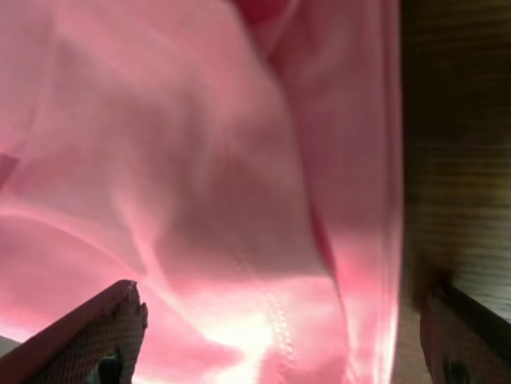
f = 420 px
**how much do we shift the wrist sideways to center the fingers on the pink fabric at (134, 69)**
left 3.1 cm

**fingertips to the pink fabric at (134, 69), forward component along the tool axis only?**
1.5 cm

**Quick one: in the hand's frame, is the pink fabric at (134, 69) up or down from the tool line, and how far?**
up 5.0 cm

